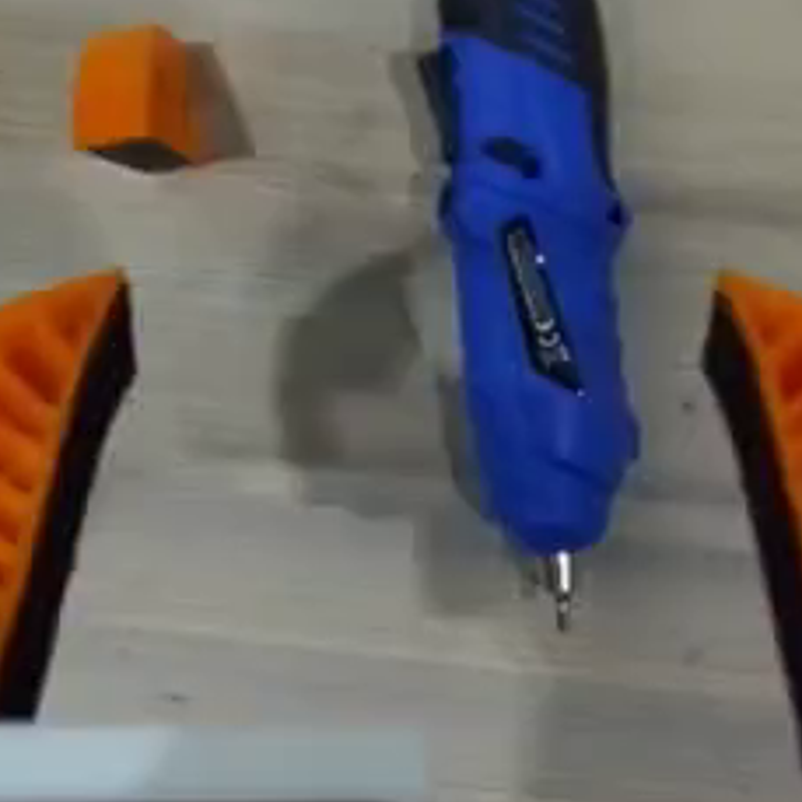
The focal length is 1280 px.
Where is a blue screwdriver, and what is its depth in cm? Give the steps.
Pixel: (534, 218)
Endpoints: (453, 253), (626, 230)
Size in pixels = √((626 - 453)² + (253 - 230)²) = 175 px
True size ≈ 5.2 cm
Distance = focal length · true size / size in pixels = 1280 · 5.2 / 175 = 38.0 cm
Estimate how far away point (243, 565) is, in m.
0.41
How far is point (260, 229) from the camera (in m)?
0.41
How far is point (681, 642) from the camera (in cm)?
40.6
